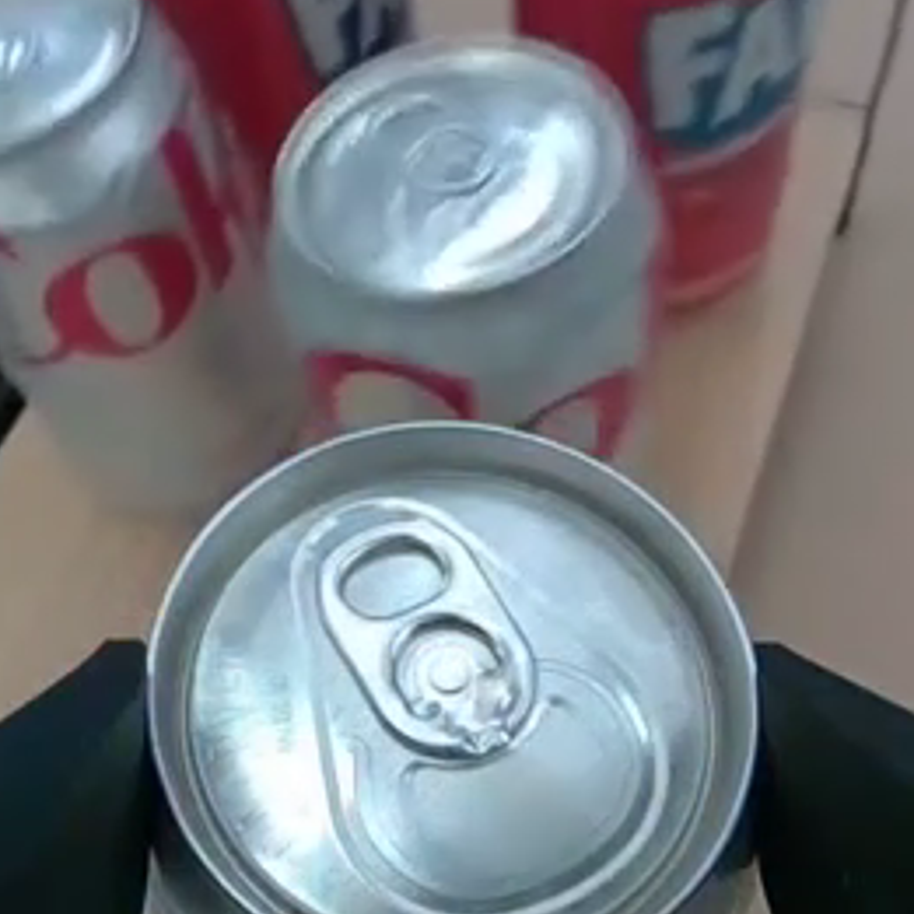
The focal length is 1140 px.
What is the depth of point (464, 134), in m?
0.18
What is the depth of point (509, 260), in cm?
16.6
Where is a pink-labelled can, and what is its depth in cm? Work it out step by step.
Pixel: (460, 190)
Endpoints: (274, 226), (651, 257)
Apparent span = √((651 − 274)² + (257 − 226)²) = 378 px
Real span ≈ 5.9 cm
Depth = focal length × real span ÷ apparent span = 1140 × 5.9 ÷ 378 = 17.8 cm
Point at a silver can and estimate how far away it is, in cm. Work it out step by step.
Pixel: (453, 712)
Endpoints: (159, 766), (751, 766)
Apparent span = 751 − 159 = 592 px
Real span ≈ 4.8 cm
Depth = focal length × real span ÷ apparent span = 1140 × 4.8 ÷ 592 = 9.2 cm
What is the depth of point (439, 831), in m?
0.09
